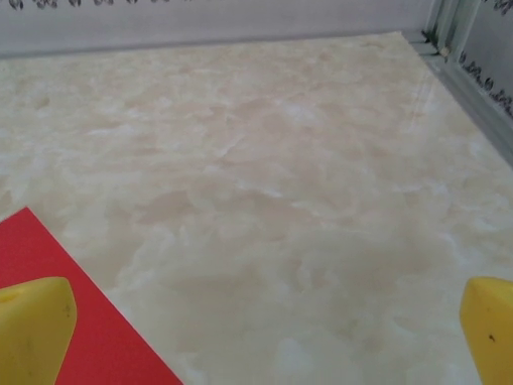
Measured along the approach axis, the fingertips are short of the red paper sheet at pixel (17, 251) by 0.112 meters.
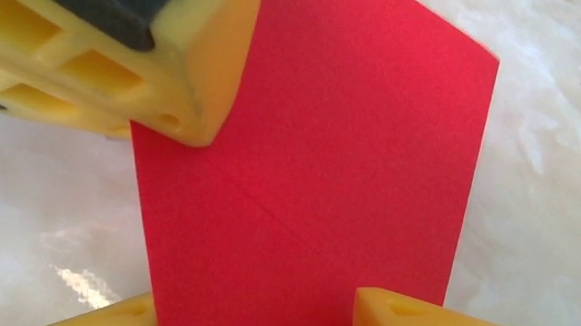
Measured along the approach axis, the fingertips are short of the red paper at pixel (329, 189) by 0.030 meters.
